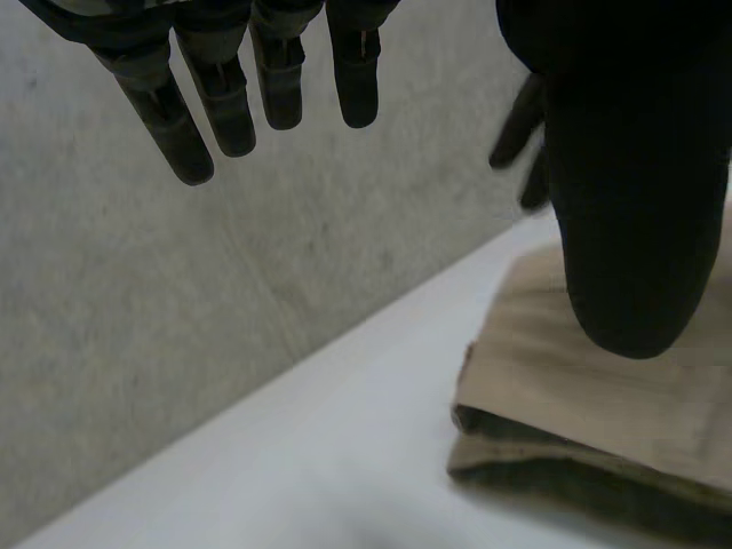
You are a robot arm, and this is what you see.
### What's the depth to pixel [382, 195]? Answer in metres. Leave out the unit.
0.773

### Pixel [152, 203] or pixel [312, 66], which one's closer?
pixel [152, 203]

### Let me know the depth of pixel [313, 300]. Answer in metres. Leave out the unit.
0.712

